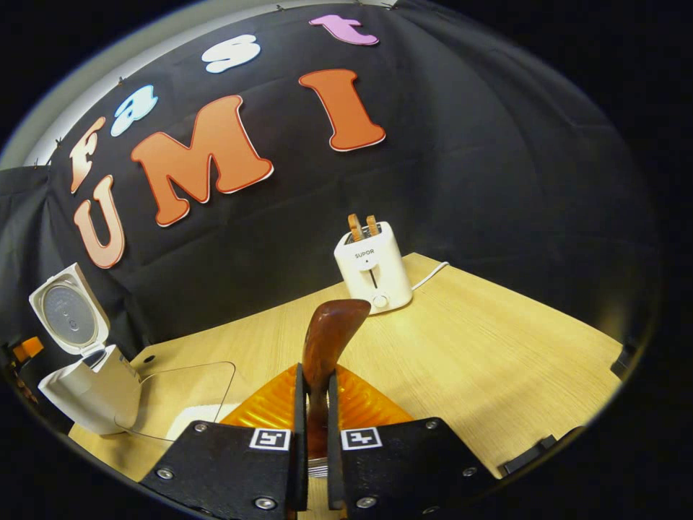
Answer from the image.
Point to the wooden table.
x=484, y=361
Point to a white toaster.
x=372, y=269
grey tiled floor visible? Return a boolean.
False
